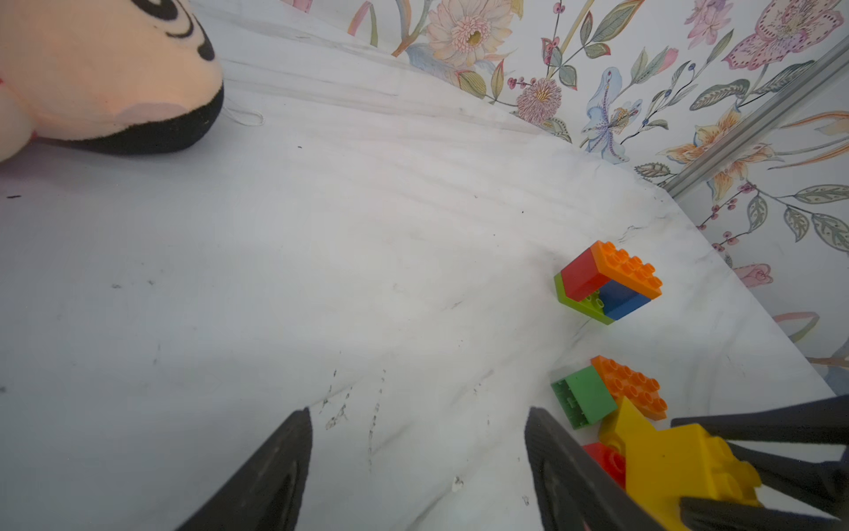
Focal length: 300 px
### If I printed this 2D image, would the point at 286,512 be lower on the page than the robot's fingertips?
yes

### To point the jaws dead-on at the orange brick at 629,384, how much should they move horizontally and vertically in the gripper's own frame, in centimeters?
right: 17.5 centimeters and down: 11.2 centimeters

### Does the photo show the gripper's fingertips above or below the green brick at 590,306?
below

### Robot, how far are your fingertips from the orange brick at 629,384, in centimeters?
about 23.8 centimeters

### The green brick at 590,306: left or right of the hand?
right

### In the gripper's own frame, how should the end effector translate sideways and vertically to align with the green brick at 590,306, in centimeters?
right: 16.6 centimeters and down: 8.2 centimeters

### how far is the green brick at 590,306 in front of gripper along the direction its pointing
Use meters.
about 0.177 meters

